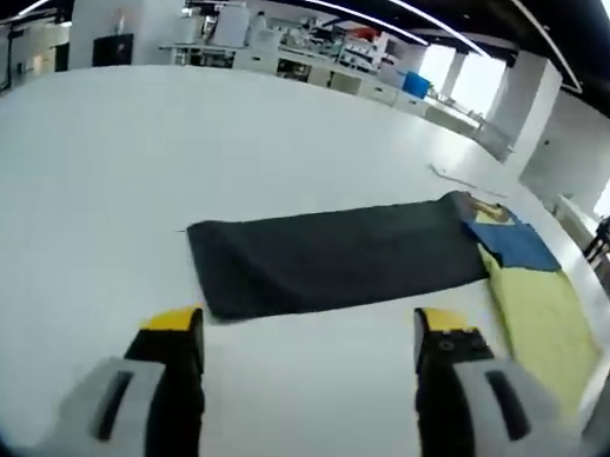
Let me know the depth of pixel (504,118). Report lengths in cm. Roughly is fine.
Approximately 303 cm.
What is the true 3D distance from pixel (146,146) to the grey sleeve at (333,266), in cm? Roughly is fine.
Approximately 28 cm.
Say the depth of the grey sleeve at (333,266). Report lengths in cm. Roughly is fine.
21 cm or so.
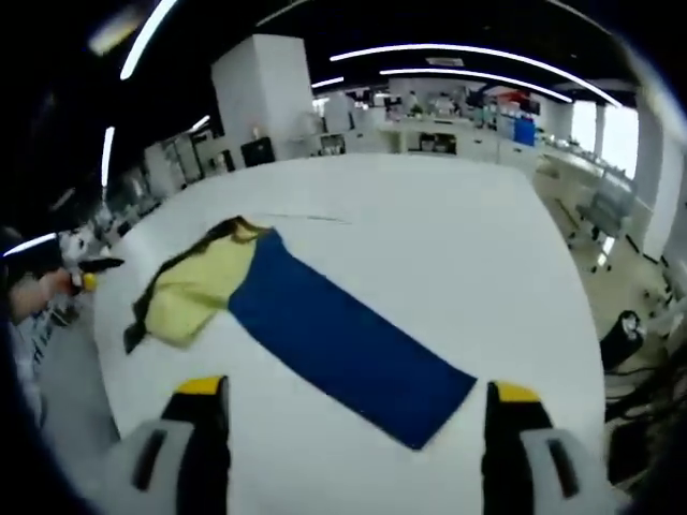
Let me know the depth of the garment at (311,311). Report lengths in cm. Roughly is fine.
Approximately 27 cm.
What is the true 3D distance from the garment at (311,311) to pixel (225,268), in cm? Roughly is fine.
Approximately 22 cm.
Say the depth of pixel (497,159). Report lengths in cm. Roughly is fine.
158 cm or so.
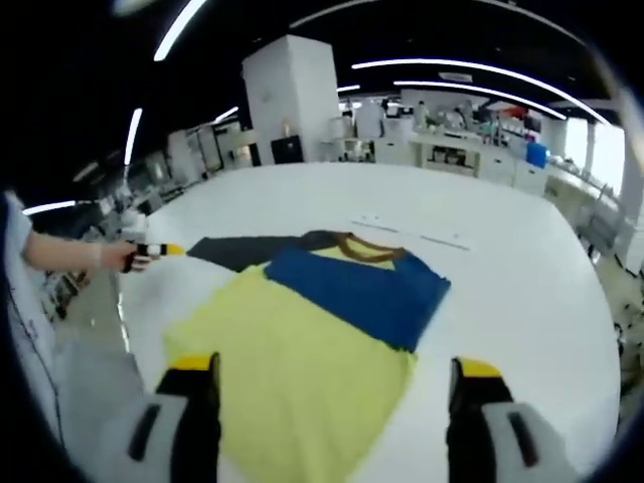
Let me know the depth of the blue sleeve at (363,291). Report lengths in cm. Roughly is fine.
Approximately 33 cm.
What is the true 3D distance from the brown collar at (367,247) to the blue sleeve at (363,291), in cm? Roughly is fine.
Approximately 12 cm.
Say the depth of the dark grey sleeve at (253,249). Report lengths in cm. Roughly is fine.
48 cm or so.
